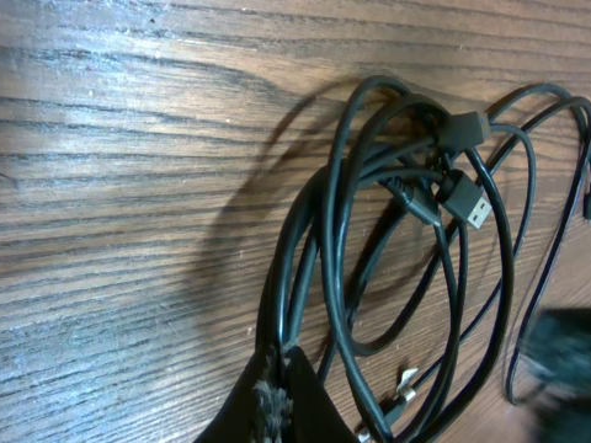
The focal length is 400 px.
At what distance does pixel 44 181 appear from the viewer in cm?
9.3

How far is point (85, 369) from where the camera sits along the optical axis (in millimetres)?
111

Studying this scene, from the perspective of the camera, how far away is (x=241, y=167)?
0.125m

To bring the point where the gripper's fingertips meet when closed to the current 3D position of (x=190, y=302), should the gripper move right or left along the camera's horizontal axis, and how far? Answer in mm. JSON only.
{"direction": "left", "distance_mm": 30}

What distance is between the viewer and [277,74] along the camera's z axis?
4.88 inches

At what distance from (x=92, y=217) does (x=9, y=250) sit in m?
0.020

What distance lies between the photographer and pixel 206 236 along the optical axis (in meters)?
0.123

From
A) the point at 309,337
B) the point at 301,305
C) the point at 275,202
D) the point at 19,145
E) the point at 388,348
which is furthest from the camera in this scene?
the point at 388,348

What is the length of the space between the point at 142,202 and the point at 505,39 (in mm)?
188

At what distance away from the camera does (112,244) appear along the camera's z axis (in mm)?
107

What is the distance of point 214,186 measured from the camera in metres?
0.121

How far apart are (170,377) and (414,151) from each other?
12.6 cm

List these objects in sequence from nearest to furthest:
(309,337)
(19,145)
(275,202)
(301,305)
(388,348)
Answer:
(19,145) < (301,305) < (275,202) < (309,337) < (388,348)

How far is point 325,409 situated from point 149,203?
2.91 inches

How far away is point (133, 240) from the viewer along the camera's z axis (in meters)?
0.110

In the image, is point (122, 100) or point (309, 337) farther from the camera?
point (309, 337)

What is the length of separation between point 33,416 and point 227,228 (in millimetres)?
74

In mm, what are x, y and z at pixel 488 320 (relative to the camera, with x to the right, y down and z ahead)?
(128, 66, 267)

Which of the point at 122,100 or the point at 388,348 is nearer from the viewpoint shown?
the point at 122,100

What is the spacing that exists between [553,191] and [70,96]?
0.976 feet

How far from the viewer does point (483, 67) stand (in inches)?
7.48

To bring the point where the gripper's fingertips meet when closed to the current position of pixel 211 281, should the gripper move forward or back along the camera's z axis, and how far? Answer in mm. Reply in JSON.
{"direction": "forward", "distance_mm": 33}

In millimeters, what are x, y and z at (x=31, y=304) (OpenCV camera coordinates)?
(-66, 21, 98)

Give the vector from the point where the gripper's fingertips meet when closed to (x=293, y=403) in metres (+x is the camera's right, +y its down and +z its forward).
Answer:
(0.003, -0.004, -0.030)

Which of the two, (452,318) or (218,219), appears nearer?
(218,219)

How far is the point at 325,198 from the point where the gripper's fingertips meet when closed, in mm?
46

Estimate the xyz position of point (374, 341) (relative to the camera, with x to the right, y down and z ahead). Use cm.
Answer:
(3.7, 5.7, 18.9)
